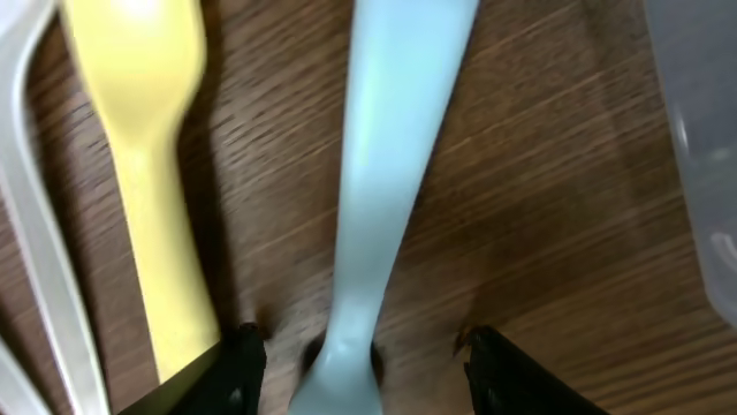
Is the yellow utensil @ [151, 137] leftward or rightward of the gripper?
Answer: Left
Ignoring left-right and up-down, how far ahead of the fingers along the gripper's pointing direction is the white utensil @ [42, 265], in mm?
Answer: 5mm
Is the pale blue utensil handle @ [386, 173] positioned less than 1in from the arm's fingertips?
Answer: No
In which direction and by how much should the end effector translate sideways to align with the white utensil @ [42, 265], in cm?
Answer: 8.0cm to the left
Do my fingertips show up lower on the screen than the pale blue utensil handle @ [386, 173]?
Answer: Yes
